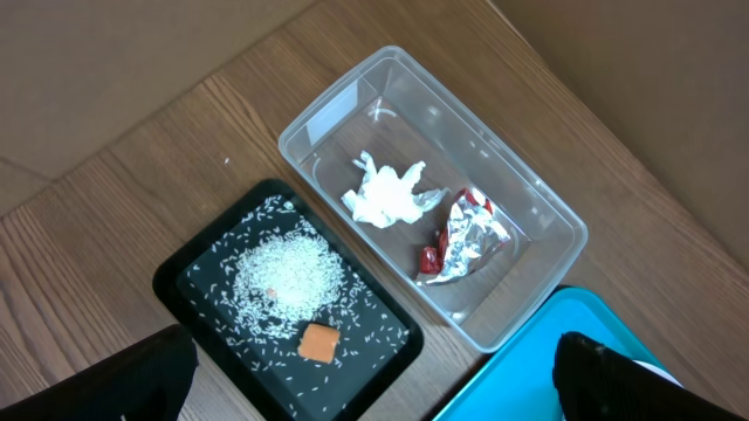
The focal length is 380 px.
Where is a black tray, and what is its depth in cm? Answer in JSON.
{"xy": [183, 288], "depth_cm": 44.7}
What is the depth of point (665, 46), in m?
0.437
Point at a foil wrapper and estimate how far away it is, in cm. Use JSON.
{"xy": [474, 235], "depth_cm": 44.6}
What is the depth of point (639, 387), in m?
0.067
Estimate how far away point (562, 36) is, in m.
0.531
